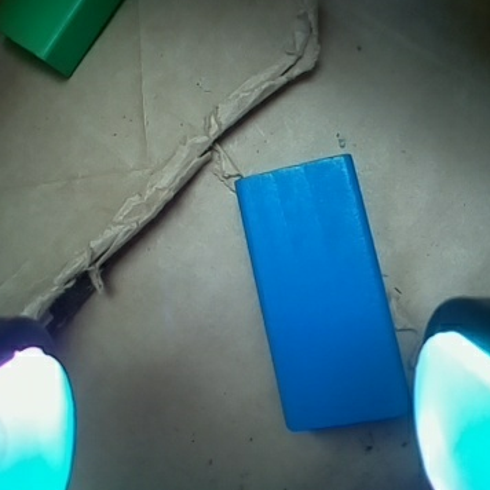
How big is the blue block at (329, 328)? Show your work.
Actual span ≈ 5.9 cm
Opposite edges: (295, 166), (350, 422)
Apparent span = √((350 - 295)² + (422 - 166)²) = 262 px
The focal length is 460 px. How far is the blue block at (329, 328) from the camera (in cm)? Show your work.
Depth = focal length × actual span / apparent span = 460 × 5.9 / 262 = 10.4 cm
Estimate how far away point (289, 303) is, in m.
0.105
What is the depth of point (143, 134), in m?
0.136
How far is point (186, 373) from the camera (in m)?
0.122
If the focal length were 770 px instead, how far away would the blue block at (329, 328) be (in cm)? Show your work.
Depth = focal length × actual span / apparent span = 770 × 5.9 / 262 = 17.3 cm
